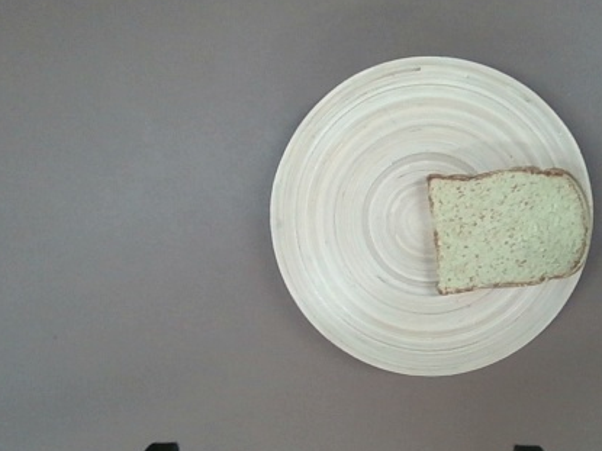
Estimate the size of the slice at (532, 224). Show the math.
Real span: about 14.4 cm
Opposite edges: (434, 235), (590, 218)
Span in the image = sqrt((590 - 434)^2 + (235 - 218)^2) = 157 px
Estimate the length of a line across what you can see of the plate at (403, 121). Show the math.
Real span: about 30.8 cm
Opposite edges: (401, 373), (456, 60)
Span in the image = sqrt((456 - 401)^2 + (373 - 60)^2) = 318 px
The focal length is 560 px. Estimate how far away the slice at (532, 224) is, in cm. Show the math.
Depth = focal length * real span / span in the image = 560 * 14.4 / 157 = 51.4 cm
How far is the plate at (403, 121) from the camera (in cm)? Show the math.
Depth = focal length * real span / span in the image = 560 * 30.8 / 318 = 54.2 cm
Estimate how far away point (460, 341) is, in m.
0.571
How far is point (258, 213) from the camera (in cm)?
58.4
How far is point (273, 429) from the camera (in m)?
0.627
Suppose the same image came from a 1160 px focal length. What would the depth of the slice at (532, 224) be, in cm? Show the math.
Depth = focal length * real span / span in the image = 1160 * 14.4 / 157 = 106.4 cm
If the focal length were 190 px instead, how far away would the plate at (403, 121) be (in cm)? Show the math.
Depth = focal length * real span / span in the image = 190 * 30.8 / 318 = 18.4 cm
